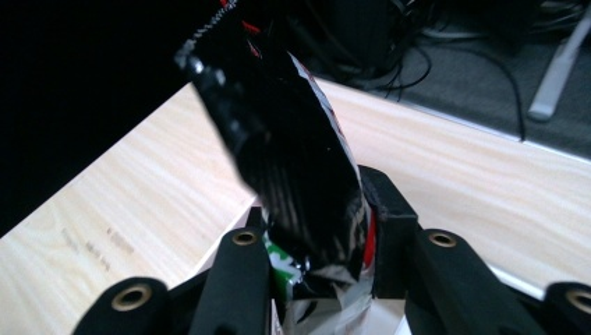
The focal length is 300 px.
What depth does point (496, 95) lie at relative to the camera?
1152 millimetres

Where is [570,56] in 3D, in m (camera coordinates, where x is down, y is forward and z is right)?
(-0.417, 1.137, 1.040)

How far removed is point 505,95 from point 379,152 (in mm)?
1110

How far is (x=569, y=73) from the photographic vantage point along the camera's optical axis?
44.03 inches

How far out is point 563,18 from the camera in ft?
3.94

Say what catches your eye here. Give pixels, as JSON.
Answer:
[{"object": "snack bag", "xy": [293, 161]}]

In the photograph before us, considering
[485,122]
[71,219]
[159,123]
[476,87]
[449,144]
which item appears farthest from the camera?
[476,87]

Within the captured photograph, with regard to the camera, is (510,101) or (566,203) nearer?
(566,203)

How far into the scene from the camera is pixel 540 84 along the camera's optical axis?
1.14 metres

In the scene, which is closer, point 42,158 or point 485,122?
point 42,158

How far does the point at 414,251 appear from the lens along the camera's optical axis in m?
0.07

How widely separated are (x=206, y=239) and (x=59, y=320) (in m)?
0.15

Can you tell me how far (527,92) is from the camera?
1.13 m

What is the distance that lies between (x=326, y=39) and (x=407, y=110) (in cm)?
104.7

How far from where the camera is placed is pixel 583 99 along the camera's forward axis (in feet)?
3.47

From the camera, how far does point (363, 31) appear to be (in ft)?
3.94

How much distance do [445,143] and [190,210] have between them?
283 mm

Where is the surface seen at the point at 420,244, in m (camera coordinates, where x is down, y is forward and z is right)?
(0.018, 0.069, 0.029)
